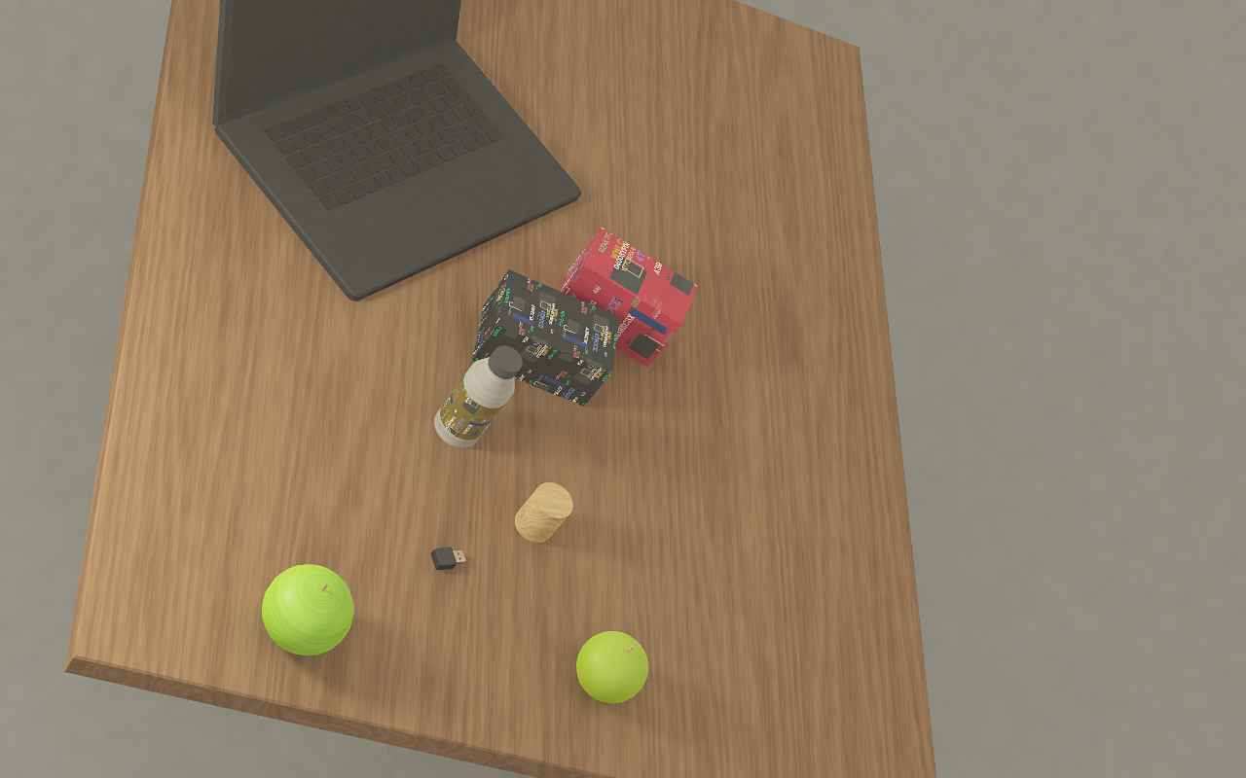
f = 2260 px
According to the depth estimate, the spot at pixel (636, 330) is 2.36 metres from the camera.
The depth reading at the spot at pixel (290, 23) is 2.29 metres.
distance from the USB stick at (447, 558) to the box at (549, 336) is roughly 0.27 metres
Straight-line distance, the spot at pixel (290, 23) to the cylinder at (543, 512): 0.57 metres.
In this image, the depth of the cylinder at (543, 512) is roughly 2.15 metres.
